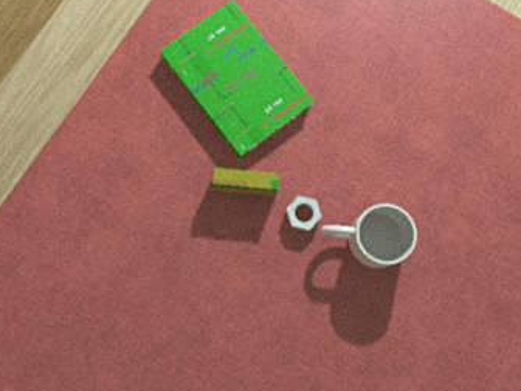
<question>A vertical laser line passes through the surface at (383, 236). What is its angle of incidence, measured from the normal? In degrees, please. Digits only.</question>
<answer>0</answer>
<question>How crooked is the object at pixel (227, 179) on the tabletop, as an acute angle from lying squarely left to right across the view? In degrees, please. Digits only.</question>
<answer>5</answer>
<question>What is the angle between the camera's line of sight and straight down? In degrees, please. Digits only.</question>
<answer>9</answer>
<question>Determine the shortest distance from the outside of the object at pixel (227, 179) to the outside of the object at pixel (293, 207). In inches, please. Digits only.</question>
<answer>0.8</answer>
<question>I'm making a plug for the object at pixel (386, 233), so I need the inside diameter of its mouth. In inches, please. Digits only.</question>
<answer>2.6</answer>
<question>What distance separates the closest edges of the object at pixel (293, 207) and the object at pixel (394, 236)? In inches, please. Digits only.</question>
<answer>0.5</answer>
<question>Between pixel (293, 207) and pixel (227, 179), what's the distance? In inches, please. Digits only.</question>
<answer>3.6</answer>
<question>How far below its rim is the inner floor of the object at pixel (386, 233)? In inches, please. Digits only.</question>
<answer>2.5</answer>
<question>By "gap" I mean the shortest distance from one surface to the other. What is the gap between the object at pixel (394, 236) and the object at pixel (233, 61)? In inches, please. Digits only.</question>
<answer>5.3</answer>
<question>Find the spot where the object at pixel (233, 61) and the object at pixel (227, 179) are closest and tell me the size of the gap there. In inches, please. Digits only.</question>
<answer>0.9</answer>
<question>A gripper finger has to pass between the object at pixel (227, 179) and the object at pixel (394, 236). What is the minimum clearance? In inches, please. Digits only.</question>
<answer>2.7</answer>
